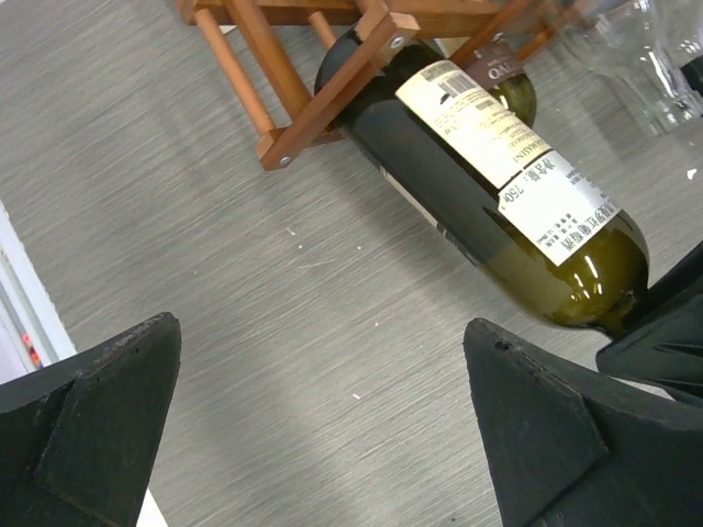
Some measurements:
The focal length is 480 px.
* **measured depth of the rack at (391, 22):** 21.8 cm
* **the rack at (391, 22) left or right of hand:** Right
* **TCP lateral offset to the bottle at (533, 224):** 10.3 cm to the right
